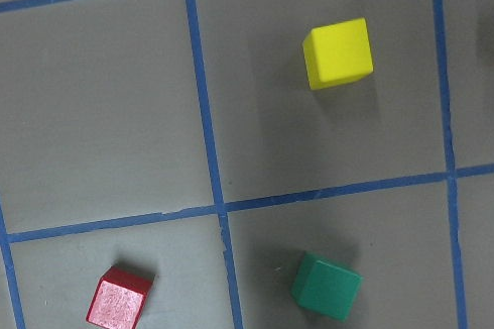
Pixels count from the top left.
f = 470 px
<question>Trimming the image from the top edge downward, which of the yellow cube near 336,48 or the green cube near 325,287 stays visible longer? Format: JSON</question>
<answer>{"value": "the green cube"}</answer>
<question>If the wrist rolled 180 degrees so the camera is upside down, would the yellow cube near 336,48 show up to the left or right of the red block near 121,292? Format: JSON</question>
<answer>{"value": "left"}</answer>
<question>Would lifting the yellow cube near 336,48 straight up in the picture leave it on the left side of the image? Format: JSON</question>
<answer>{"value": "no"}</answer>
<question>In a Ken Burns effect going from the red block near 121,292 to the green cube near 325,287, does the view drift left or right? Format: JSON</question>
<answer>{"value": "right"}</answer>
